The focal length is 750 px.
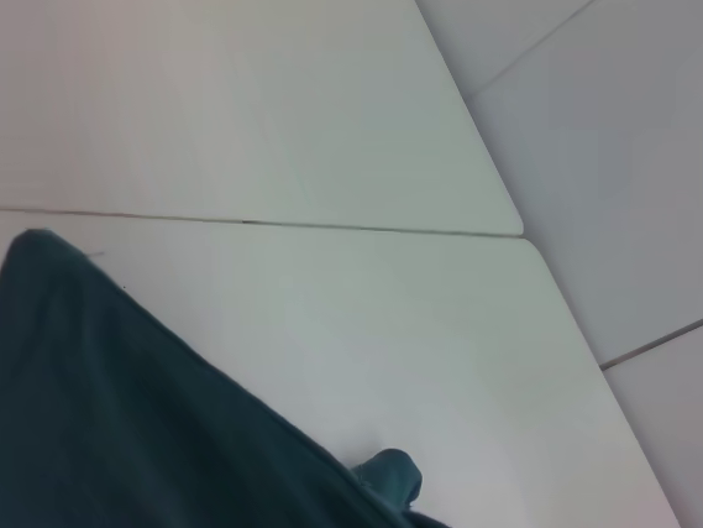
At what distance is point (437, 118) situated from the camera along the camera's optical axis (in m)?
0.895

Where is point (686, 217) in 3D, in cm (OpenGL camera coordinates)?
(35.2, 4.9, -80.0)

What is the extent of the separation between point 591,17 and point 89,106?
604mm

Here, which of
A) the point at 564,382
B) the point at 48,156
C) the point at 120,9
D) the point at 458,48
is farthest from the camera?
the point at 458,48

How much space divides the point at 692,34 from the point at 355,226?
0.430 meters

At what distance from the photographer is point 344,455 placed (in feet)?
1.669

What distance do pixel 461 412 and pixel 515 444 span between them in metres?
0.071

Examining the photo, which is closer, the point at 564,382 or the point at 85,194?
the point at 85,194

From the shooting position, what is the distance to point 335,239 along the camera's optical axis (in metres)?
0.627

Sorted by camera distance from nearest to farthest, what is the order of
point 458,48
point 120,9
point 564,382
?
point 120,9 → point 564,382 → point 458,48

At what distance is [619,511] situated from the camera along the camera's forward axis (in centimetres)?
73.1

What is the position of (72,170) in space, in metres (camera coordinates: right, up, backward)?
(-0.172, 0.058, -0.469)

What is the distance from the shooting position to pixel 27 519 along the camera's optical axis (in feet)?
1.135

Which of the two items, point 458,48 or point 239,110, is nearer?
point 239,110

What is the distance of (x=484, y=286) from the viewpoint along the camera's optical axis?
77.1 centimetres

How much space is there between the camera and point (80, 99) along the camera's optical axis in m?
0.505

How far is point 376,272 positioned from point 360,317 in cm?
6.0

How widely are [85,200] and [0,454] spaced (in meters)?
0.170

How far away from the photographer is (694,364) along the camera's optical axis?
31.39 inches

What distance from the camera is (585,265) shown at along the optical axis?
34.59 inches

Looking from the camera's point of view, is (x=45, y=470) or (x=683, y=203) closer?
(x=45, y=470)

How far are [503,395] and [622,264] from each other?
0.847 ft

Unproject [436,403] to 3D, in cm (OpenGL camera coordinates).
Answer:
(6.9, -11.4, -61.2)
